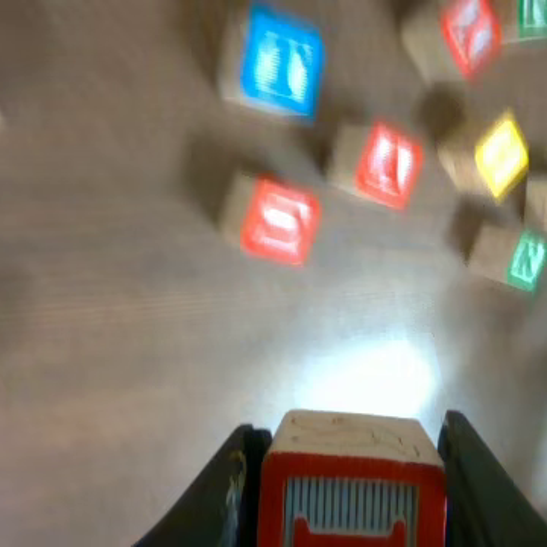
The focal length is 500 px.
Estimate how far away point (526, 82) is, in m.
0.298
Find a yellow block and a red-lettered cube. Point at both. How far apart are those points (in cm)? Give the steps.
Yellow block: at (500, 151), depth ≈ 26.1 cm
Red-lettered cube: at (271, 213), depth ≈ 20.9 cm
Difference across the image ≈ 12.1 cm
Depth difference = 26.1 - 20.9 = 5.2 cm
Straight-line distance = √(difference across the image² + depth difference²) = √(12.1² + 5.2²) = 13.2 cm
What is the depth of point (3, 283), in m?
0.194
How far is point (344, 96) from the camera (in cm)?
24.4
